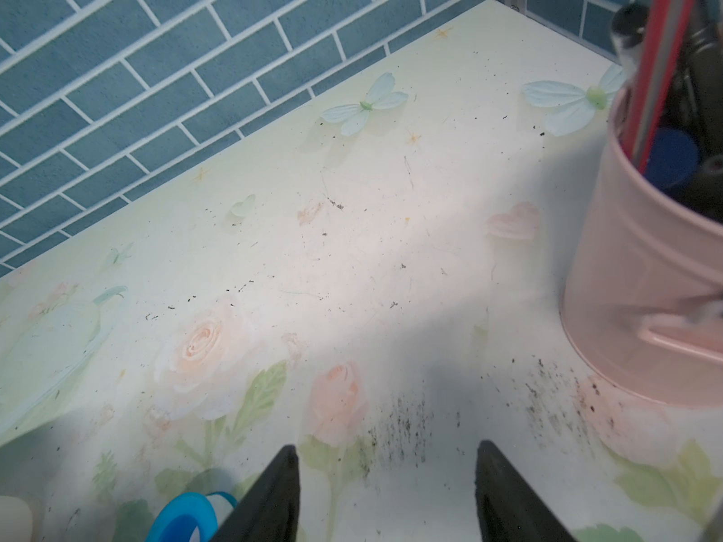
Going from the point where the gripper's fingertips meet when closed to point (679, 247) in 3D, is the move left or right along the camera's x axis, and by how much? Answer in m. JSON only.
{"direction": "right", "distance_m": 0.083}

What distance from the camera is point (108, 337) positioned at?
0.347 metres

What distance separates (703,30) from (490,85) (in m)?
0.272

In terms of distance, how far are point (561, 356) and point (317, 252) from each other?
21.0 cm

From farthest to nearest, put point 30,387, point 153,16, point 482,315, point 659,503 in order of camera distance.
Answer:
point 153,16 → point 30,387 → point 482,315 → point 659,503

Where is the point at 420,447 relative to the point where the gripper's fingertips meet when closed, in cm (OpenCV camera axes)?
(2.9, 4.4, 8.2)

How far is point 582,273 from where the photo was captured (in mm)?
139

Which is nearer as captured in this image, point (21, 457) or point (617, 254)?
point (617, 254)

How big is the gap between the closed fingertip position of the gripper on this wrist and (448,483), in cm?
9.6

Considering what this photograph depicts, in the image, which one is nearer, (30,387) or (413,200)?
(413,200)

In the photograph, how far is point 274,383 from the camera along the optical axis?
0.235 meters

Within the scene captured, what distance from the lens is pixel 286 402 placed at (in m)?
0.224

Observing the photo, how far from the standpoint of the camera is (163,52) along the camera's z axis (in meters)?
0.409

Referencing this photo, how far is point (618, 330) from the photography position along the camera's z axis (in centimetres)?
12.4

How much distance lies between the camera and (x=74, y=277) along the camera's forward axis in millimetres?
451

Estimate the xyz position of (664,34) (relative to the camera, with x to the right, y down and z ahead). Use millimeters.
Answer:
(71, -51, 68)

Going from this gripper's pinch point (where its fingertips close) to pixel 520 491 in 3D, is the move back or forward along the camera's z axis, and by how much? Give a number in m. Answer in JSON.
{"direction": "back", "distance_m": 0.025}

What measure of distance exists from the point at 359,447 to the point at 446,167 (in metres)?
0.234

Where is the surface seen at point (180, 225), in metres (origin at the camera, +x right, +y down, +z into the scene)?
(-0.236, -0.055, 0.416)

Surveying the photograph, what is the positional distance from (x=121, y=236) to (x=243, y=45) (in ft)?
0.994

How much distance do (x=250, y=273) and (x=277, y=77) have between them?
296 millimetres

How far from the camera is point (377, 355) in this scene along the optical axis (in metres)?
0.215

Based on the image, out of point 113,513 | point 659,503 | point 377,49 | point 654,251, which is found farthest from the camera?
point 377,49

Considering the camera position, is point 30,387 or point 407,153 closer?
point 407,153

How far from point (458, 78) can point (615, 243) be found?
325 mm

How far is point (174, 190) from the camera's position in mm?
476

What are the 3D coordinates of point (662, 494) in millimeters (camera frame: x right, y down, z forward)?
(137, 95, 127)
